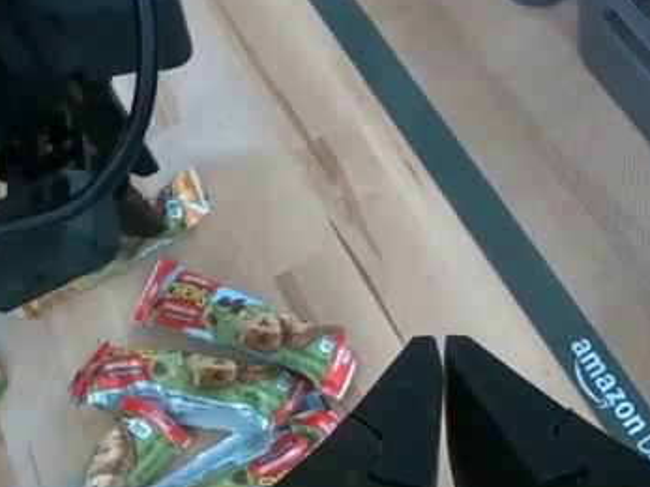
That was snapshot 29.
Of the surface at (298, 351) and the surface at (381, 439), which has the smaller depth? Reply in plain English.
Depth-wise, of the surface at (298, 351) and the surface at (381, 439), the nearer is the surface at (381, 439).
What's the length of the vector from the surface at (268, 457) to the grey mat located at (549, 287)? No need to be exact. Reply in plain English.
The grey mat located at (549, 287) lies at a distance from the surface at (268, 457) of about 16 cm.
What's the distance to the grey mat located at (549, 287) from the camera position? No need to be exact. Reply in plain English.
The grey mat located at (549, 287) sits 31 cm from the camera.
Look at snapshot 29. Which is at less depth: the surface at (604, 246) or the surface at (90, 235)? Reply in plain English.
Between the surface at (604, 246) and the surface at (90, 235), the one closer to the camera is the surface at (90, 235).
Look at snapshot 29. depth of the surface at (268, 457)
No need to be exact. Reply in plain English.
The camera sees the surface at (268, 457) at a depth of 29 cm.
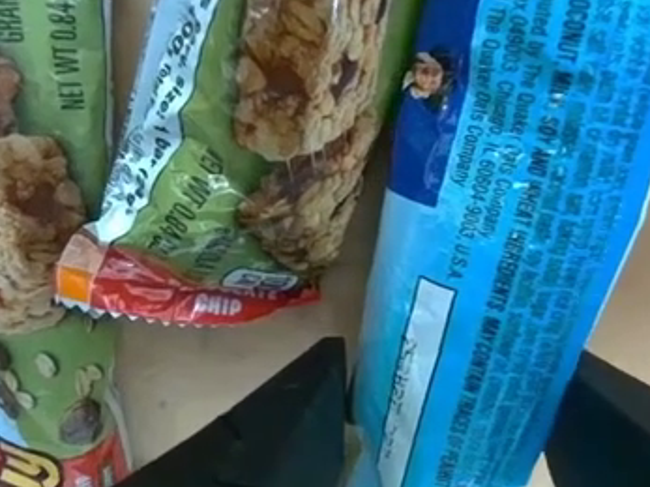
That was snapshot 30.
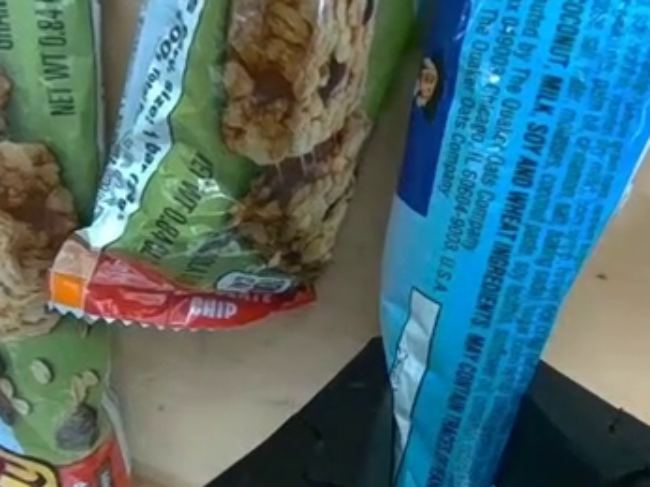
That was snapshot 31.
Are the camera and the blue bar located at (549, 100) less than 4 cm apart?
Nope.
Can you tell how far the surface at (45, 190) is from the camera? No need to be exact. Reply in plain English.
The camera sees the surface at (45, 190) at a depth of 9 cm.
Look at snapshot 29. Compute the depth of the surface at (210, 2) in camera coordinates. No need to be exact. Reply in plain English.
The depth of the surface at (210, 2) is 43 cm.
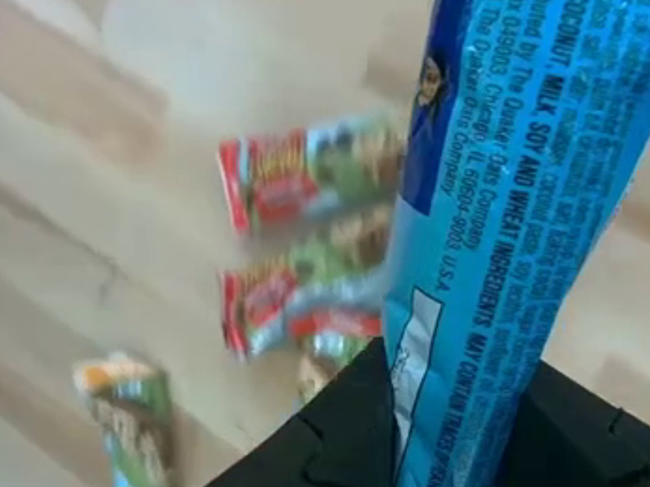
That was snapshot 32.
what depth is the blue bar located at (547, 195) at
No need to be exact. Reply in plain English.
Judging by eye, the blue bar located at (547, 195) is 7 cm from the camera.
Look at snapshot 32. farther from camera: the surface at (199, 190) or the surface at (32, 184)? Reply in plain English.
Between the surface at (32, 184) and the surface at (199, 190), the one that lies farther from the camera is the surface at (32, 184).
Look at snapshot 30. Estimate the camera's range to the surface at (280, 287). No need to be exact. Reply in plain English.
The depth of the surface at (280, 287) is 10 cm.
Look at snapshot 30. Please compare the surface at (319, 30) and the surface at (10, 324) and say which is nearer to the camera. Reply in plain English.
Of the surface at (319, 30) and the surface at (10, 324), the lower depth value goes to the surface at (319, 30).
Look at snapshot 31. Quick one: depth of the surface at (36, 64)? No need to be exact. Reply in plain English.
The camera is separated from the surface at (36, 64) by 9 cm.
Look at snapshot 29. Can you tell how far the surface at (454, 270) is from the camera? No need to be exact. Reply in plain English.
Along the camera's viewing axis, the surface at (454, 270) is 32 cm out.
